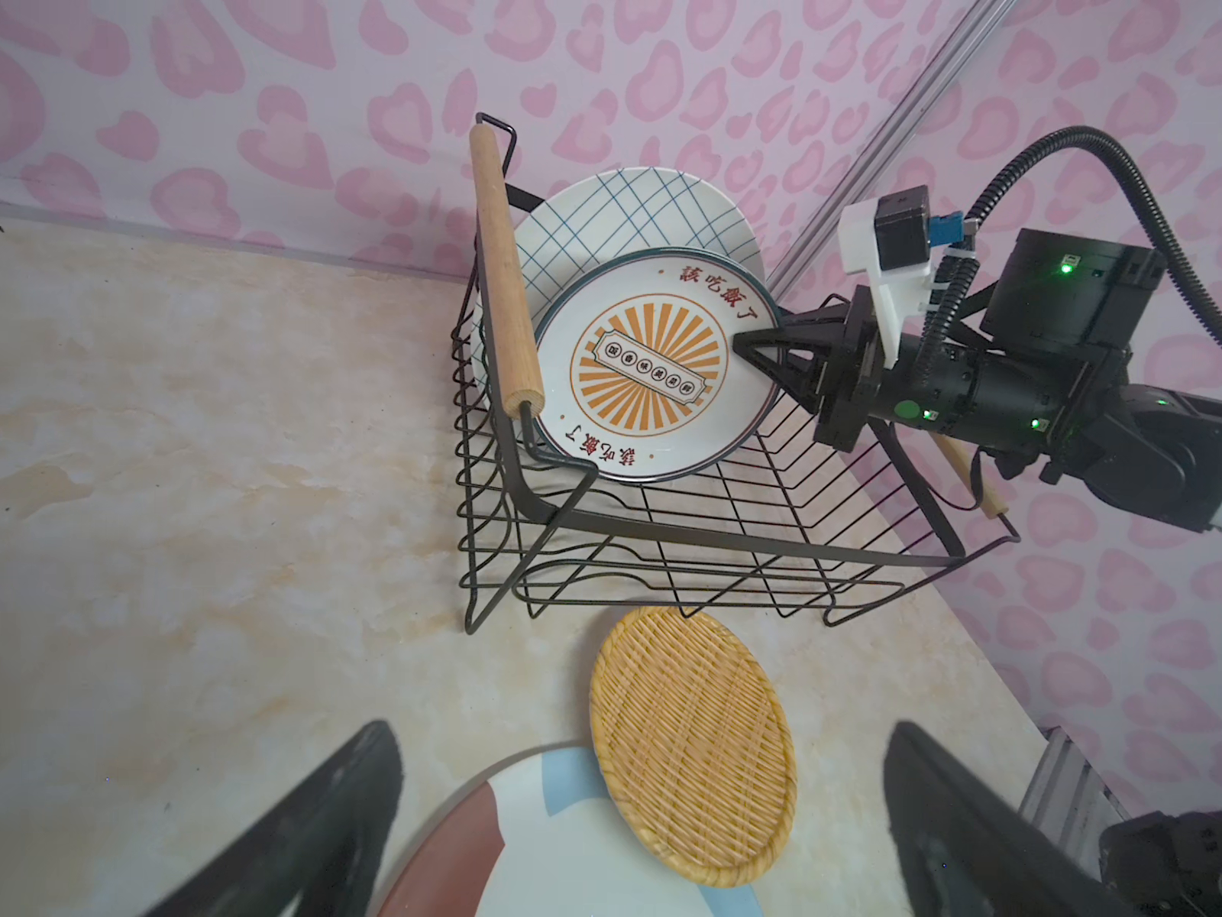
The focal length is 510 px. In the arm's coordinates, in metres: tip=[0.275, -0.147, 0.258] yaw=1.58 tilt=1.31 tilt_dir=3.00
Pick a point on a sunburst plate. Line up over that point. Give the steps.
Sunburst plate: pixel (649, 369)
Going straight down, the gripper lands: below the picture
Error right in the picture ~ 0.077 m
Error up in the picture ~ 0.302 m
Picture right, in the arm's axes = (cos(yaw), sin(yaw)) = (cos(1.58), sin(1.58)) = (-0.009, 1.000)
Picture up, in the arm's axes = (-sin(yaw), cos(yaw)) = (-1.000, -0.009)
Move = error right * picture right + error up * picture up = 0.077 * (-0.009, 1.000) + 0.302 * (-1.000, -0.009) = (-0.303, 0.074) m
Target = tip + move = (0.275, -0.147) + (-0.303, 0.074) = (-0.028, -0.073) m
Distance to move = sqrt((-0.303)**2 + 0.074**2) = 0.312 m
Lined up before moving (within 0.02 m)? 0.312 >= 0.02, so no
